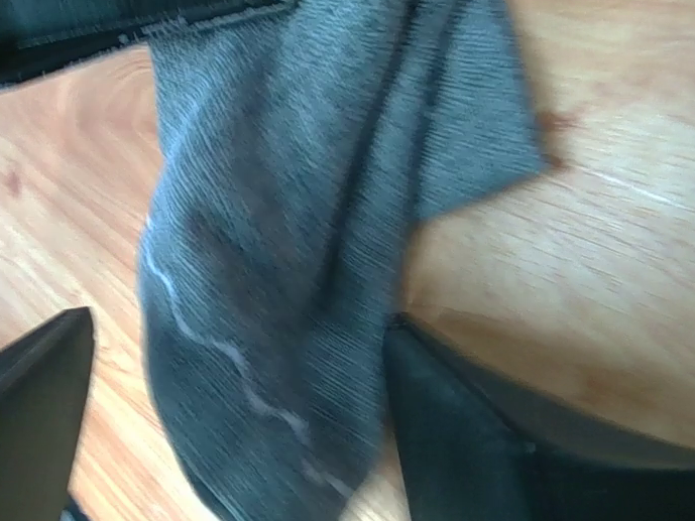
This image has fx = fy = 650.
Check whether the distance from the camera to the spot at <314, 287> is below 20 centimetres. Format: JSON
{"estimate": true}
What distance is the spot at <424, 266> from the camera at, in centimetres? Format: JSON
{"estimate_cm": 16.1}
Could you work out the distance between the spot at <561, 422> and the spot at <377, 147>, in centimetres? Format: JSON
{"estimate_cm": 8.4}
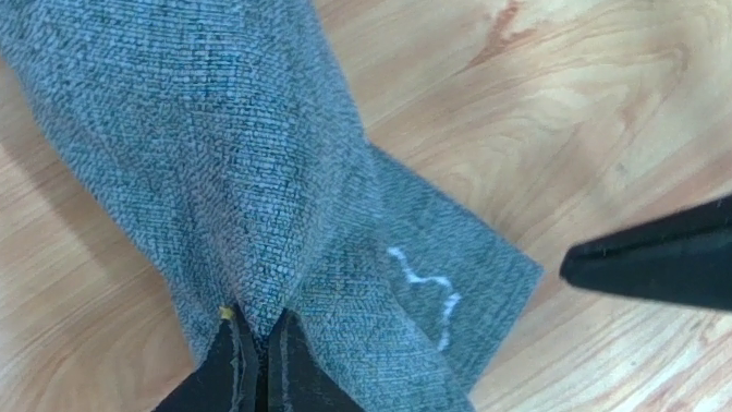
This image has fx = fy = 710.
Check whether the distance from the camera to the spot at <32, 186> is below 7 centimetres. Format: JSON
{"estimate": false}
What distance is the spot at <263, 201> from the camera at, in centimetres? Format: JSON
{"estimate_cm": 12.4}
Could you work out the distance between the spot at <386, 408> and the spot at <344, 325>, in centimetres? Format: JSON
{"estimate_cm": 2.5}
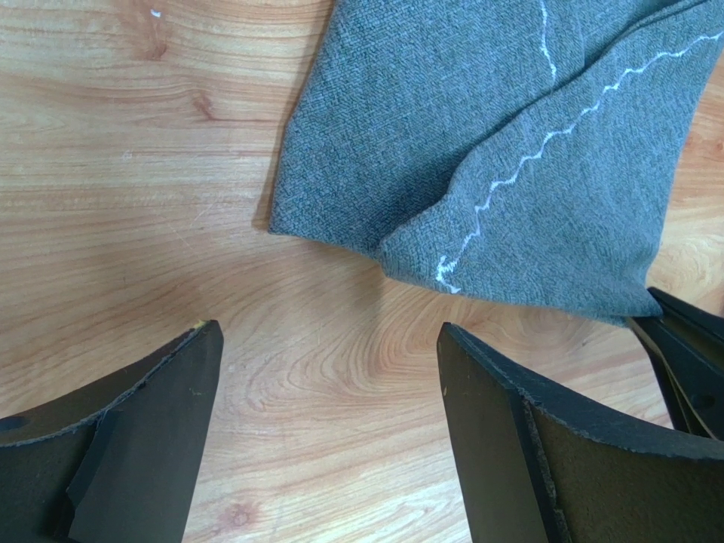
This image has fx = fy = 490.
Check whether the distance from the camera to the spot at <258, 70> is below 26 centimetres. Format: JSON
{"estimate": true}
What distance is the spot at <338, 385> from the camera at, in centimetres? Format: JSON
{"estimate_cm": 19.0}
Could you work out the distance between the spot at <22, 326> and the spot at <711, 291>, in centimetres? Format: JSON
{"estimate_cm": 43.7}
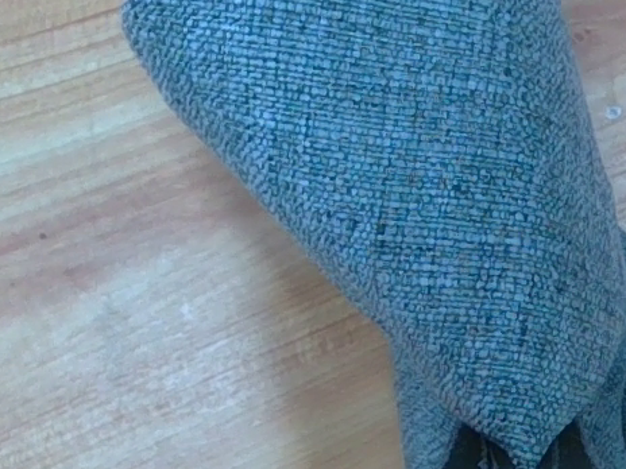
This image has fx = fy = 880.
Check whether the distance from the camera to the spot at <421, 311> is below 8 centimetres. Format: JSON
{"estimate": false}
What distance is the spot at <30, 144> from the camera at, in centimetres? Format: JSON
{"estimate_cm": 17.1}
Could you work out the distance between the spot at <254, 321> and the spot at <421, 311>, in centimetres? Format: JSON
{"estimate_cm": 5.7}
